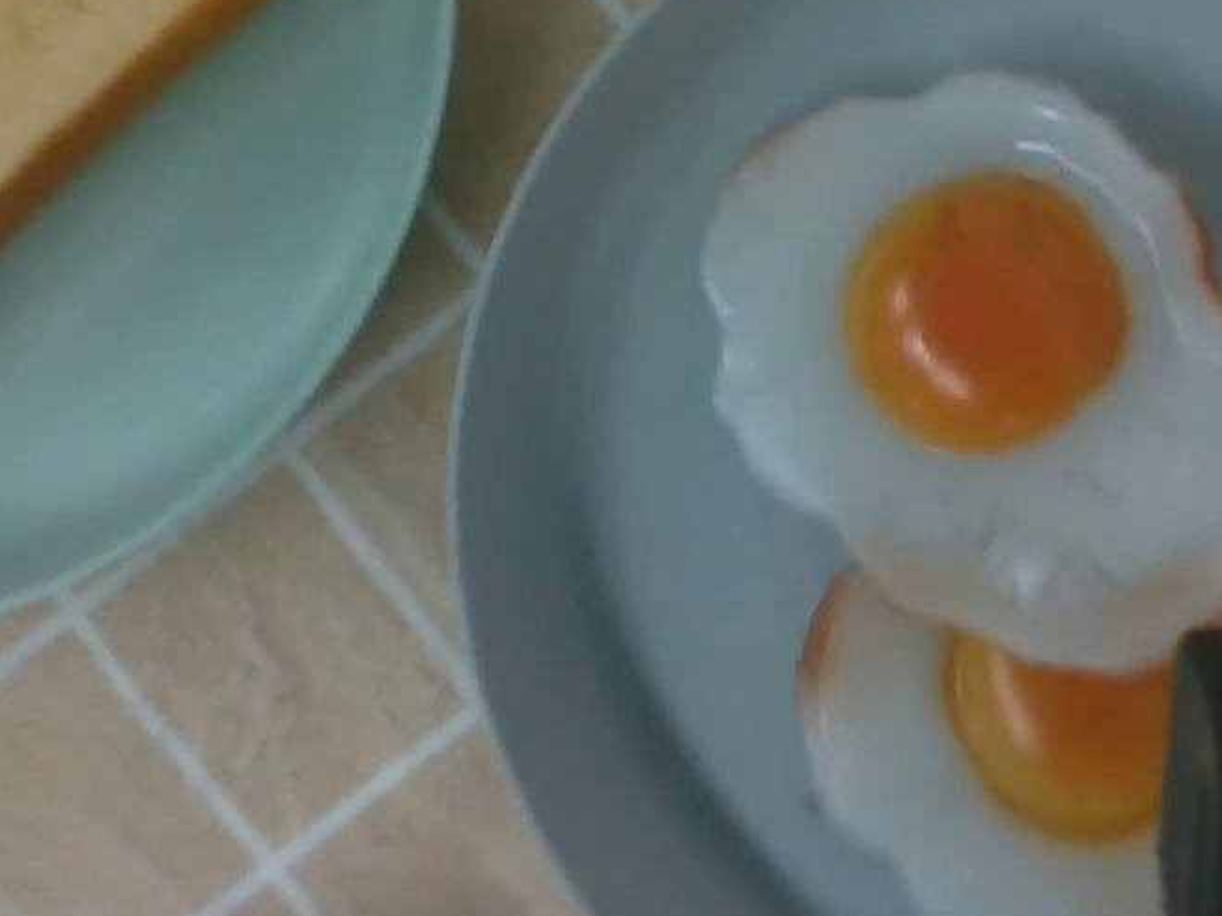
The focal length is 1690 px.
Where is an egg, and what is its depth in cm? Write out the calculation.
Pixel: (987, 362)
Opposite edges: (845, 543), (1170, 179)
Size in pixels = √((1170 − 845)² + (543 − 179)²) = 488 px
Physical size ≈ 6.7 cm
Depth = focal length × physical size ÷ size in pixels = 1690 × 6.7 ÷ 488 = 23.2 cm
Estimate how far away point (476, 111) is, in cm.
25.3
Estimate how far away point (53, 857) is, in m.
0.256
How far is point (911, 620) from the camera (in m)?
0.239
